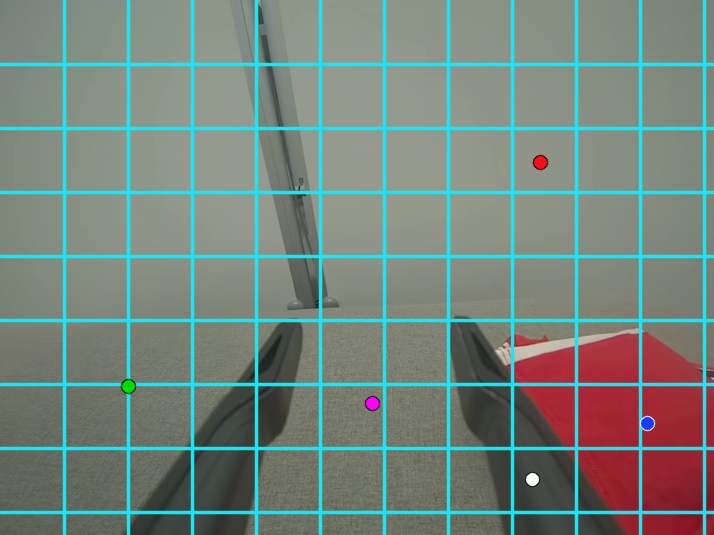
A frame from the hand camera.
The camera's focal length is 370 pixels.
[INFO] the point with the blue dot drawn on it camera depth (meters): 0.199
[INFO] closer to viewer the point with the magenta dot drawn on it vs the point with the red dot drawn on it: point with the magenta dot drawn on it
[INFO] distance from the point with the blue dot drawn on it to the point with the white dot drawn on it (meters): 0.206
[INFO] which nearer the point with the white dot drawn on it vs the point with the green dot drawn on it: point with the white dot drawn on it
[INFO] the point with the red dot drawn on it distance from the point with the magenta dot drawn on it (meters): 0.555
